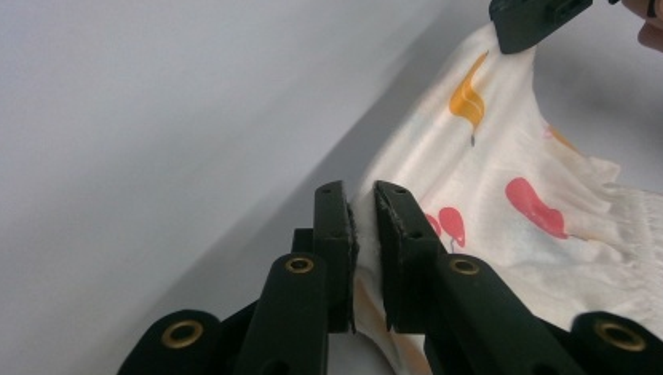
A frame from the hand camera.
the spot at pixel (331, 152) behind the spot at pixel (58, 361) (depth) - 6.4 centimeters
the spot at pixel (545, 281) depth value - 15.6 centimeters
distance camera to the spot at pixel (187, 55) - 17.0 centimeters
